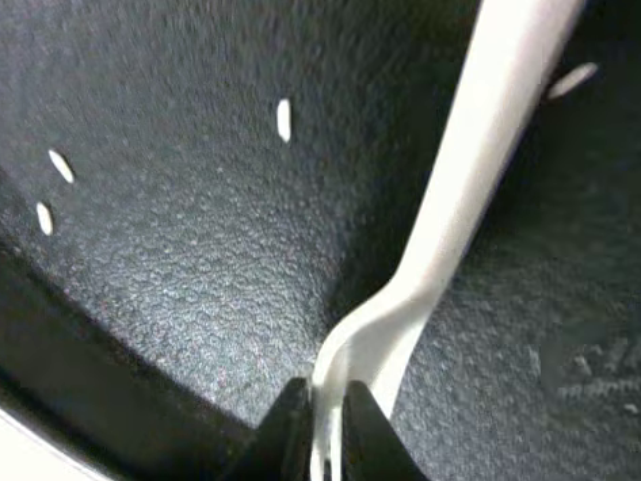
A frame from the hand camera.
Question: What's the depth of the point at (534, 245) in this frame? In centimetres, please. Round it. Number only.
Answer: 8

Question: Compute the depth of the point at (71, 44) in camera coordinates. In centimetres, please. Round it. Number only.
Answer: 8

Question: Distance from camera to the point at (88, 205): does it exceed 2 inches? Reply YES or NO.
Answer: YES

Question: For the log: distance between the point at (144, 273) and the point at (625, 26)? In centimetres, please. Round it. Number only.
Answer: 10

